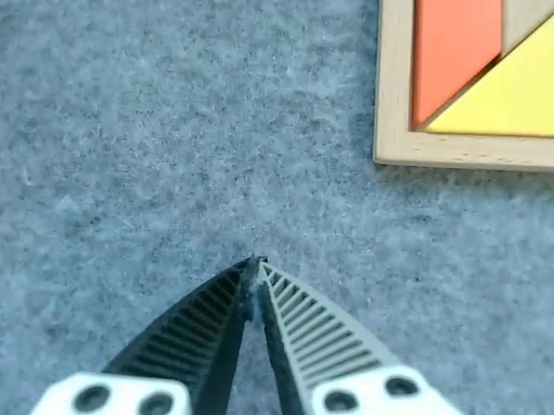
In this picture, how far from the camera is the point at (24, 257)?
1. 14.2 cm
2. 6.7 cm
1.

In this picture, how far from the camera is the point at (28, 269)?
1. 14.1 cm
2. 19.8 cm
1.

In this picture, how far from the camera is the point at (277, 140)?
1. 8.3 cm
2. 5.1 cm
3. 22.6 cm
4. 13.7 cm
4.

